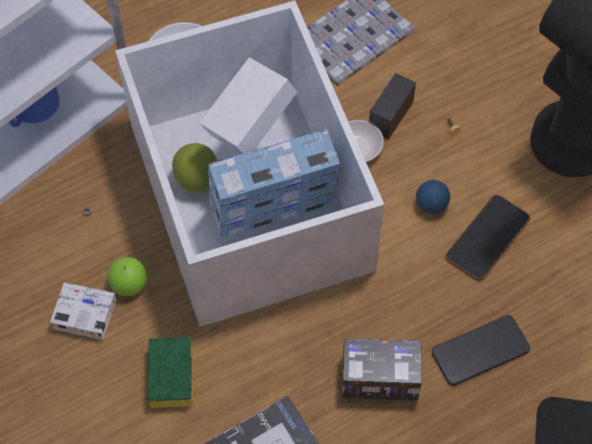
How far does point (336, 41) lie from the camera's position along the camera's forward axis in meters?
2.284

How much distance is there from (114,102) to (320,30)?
392 mm

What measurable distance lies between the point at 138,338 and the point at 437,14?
813 millimetres

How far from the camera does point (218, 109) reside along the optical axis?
6.540ft

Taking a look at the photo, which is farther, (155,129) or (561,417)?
(155,129)

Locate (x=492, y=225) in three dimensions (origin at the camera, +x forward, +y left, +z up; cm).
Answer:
(210.7, -32.3, -0.5)

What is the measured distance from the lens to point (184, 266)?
1.949 meters

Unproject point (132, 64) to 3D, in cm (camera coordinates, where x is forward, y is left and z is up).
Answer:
(204.5, 26.1, 25.2)

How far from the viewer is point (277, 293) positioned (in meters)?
2.023

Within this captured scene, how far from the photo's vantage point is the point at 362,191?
194.8 centimetres

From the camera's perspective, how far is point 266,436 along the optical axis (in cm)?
193.2

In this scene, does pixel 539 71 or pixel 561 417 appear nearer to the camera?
pixel 561 417

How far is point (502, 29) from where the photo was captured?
230.9 cm

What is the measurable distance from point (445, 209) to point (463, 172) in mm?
80

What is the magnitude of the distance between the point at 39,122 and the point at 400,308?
69.7cm

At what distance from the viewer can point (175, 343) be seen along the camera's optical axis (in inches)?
77.88

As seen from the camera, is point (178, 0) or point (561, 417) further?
point (178, 0)
